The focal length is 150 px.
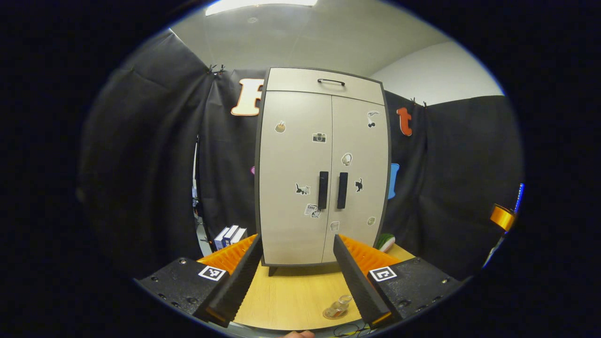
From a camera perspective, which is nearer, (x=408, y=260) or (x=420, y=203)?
(x=408, y=260)

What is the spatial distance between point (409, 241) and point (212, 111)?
1.85 metres

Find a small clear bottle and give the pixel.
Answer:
(339, 307)

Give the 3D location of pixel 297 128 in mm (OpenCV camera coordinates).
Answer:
(-6, -155, 459)

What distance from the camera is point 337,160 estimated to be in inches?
18.51

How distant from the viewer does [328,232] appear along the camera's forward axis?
0.49 meters

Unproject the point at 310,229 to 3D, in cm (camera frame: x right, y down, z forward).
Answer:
(3.6, 22.8, 48.0)

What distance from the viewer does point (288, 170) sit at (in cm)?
46.1

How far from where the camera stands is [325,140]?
1.535 feet

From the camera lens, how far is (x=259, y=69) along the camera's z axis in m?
0.75

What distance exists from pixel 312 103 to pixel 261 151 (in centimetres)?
25.4

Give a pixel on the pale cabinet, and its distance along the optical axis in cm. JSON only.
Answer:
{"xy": [324, 169], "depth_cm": 47.2}

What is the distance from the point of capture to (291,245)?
0.48 meters

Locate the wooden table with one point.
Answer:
(291, 295)

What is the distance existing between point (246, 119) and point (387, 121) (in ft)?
2.35

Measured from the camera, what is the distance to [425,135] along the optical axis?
2.831ft

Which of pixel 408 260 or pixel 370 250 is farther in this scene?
pixel 370 250

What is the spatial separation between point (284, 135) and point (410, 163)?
97.0 cm

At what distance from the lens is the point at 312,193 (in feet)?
1.54

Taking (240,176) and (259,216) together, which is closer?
(259,216)
